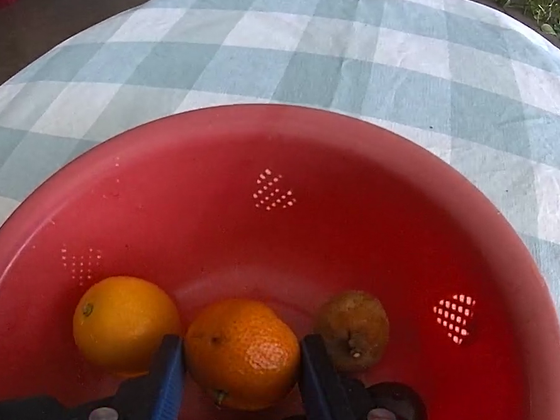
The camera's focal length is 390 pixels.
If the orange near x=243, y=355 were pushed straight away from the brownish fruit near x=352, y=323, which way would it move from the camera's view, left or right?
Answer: left
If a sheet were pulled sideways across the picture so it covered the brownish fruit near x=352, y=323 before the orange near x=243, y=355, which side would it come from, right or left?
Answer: right
